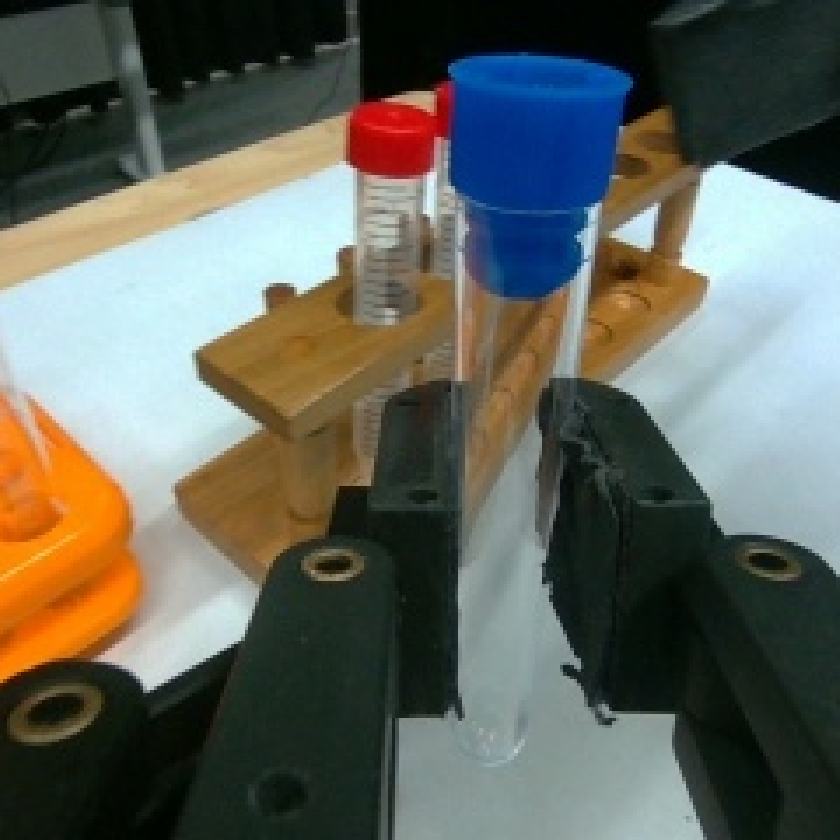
Measured point to point, the blue-capped tube at (533, 134) and the red cap at (390, 134) are 4.8 inches apart.
In this image, the depth of the red cap at (390, 134) is roughly 6.6 inches.
To fit around the red cap at (390, 134), the fingers should spread 0.7 inches.
